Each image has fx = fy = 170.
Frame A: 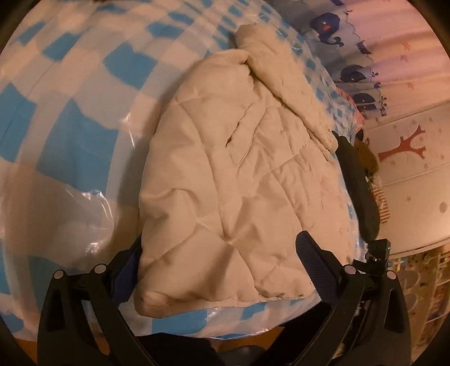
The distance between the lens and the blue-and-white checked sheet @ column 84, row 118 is 0.089 m.
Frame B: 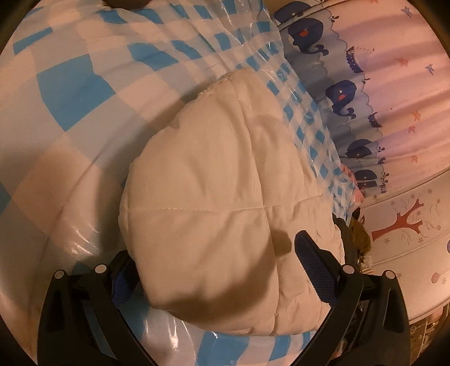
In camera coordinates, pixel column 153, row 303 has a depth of 0.067 m.
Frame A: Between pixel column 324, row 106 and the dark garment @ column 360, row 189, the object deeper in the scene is pixel column 324, row 106.
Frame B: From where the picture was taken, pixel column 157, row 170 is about 0.086 m away.
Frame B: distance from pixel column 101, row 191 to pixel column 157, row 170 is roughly 0.038 m
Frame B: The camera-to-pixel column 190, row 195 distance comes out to 0.094 m.
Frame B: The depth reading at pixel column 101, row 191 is 0.084 m.
